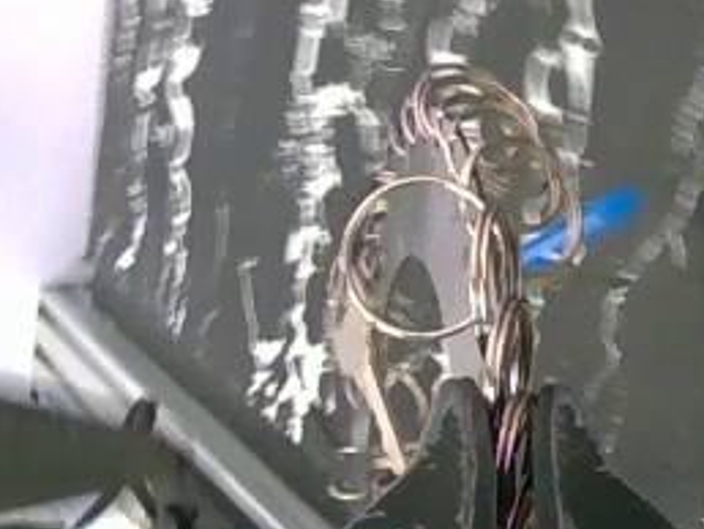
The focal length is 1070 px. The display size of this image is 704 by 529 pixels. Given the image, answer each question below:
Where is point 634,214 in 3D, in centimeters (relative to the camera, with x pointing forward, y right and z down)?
(31.4, 8.5, -1.5)

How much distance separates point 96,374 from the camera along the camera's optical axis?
2.185 ft

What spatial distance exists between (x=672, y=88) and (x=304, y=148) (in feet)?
0.662

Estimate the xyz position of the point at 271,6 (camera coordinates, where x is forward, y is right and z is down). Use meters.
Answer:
(0.487, -0.034, -0.114)

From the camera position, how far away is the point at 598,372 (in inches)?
12.90

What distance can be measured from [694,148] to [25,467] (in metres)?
0.196

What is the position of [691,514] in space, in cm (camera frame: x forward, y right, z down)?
(29.9, 9.8, 7.3)

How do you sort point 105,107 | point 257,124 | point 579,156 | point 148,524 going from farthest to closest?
point 105,107 > point 148,524 > point 257,124 > point 579,156

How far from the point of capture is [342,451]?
0.451 meters

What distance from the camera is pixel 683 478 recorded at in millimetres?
300

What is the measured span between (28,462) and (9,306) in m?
0.581

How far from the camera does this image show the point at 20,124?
0.699 m

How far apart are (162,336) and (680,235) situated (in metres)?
0.358

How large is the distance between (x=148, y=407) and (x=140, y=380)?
4.9 centimetres

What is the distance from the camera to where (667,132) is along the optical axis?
0.990 feet

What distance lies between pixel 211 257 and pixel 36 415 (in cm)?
36.7

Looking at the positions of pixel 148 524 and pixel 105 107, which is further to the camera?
pixel 105 107

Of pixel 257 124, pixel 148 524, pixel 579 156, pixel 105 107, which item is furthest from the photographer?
pixel 105 107

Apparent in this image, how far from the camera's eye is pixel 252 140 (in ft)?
1.656

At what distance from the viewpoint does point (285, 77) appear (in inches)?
18.88

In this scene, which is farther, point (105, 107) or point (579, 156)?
point (105, 107)

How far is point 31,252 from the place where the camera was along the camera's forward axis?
28.93 inches
